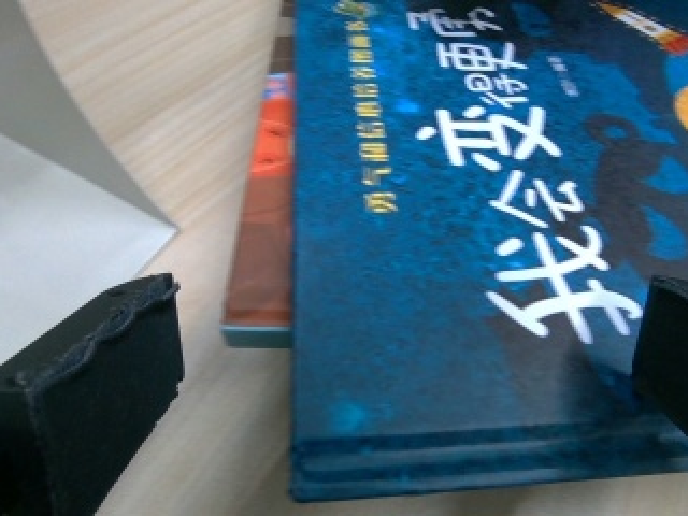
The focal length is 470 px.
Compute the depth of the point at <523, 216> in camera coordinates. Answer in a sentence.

The point at <523, 216> lies at roughly 11.7 centimeters from the camera.

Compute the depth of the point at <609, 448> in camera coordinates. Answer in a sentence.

The point at <609, 448> lies at roughly 8.7 centimeters from the camera.

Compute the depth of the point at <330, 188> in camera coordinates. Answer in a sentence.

The point at <330, 188> lies at roughly 12.1 centimeters from the camera.

